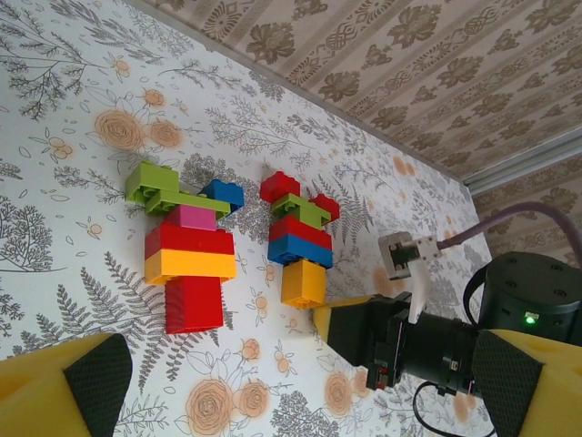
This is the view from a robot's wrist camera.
In this photo, of the spot at pixel column 215, row 358 and the spot at pixel column 543, row 386, the one closer to the camera is the spot at pixel column 543, row 386.
In this photo, of the spot at pixel column 130, row 335 and the spot at pixel column 311, row 409, the one closer to the camera is the spot at pixel column 130, row 335.
In this photo, of the spot at pixel column 565, row 151 and the spot at pixel column 282, row 151, the one closer to the camera is the spot at pixel column 282, row 151.
In the real scene, the spot at pixel column 311, row 409 and the spot at pixel column 215, row 358 are separated by eleven centimetres, point to point.
The camera depth at the spot at pixel column 362, row 213 is fifty-two centimetres.
